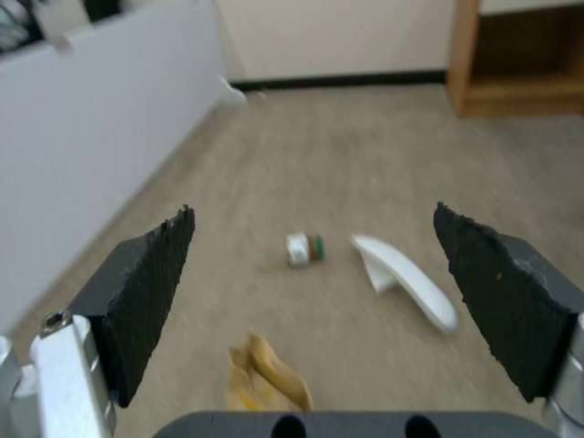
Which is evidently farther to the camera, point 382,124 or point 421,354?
point 382,124

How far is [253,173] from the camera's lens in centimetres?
107.8

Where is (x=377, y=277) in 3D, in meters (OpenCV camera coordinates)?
(0.190, 0.099, 0.666)

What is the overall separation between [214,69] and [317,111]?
57.7 cm

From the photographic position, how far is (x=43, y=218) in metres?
0.77

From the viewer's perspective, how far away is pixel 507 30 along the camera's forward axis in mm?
1198

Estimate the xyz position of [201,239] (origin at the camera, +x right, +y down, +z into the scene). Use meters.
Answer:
(-0.269, 0.046, 0.867)

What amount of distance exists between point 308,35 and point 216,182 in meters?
0.78

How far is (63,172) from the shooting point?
31.98 inches

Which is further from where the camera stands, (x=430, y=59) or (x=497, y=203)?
(x=430, y=59)

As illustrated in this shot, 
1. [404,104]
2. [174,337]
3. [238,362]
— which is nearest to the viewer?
[238,362]

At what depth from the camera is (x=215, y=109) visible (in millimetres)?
1537

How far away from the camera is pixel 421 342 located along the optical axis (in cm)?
57.4

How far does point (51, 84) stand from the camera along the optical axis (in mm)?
775

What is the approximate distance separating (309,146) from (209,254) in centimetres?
52.5

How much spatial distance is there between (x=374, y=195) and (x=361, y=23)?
0.78m

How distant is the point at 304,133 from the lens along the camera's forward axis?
123.0 cm

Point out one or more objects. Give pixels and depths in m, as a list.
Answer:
- bottle (306, 249): 0.722 m
